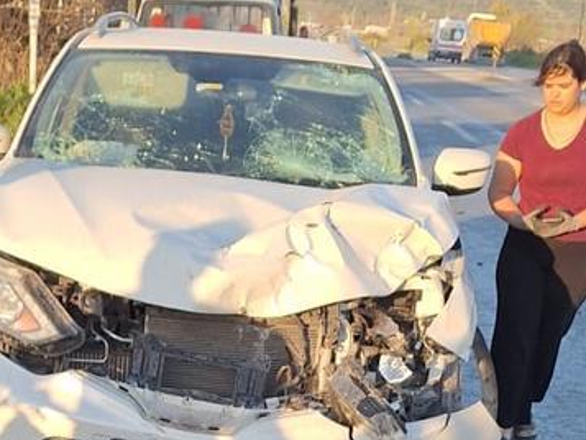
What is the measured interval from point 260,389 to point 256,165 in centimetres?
147

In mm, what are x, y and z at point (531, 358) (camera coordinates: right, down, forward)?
(1062, 630, 4886)

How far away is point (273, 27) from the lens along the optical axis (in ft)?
45.3

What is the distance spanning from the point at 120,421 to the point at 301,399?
0.57m

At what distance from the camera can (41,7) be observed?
17.4 metres

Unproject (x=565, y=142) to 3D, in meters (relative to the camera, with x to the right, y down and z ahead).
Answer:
(1.17, -0.32, 4.82)

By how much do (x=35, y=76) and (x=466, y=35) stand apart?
53532 mm

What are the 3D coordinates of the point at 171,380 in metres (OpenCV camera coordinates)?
(-0.38, 0.51, 3.33)

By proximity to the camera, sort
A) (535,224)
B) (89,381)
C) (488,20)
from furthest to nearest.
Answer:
(488,20) → (535,224) → (89,381)

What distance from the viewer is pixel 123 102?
4.91m

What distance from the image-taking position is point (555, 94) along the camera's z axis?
15.4 feet

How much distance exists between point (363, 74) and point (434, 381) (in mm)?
2200

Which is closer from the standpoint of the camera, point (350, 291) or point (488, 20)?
point (350, 291)

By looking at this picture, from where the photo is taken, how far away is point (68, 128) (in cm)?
478

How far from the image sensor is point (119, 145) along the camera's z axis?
4648 millimetres

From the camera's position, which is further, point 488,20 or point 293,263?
point 488,20

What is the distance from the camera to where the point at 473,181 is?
4.71 metres

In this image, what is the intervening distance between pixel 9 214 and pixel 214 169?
3.69ft

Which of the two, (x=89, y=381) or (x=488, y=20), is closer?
(x=89, y=381)

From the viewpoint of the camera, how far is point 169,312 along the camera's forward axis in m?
3.42

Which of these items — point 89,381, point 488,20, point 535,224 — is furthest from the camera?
point 488,20

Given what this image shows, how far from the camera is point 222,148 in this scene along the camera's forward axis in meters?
4.67

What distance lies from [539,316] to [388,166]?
3.12 feet
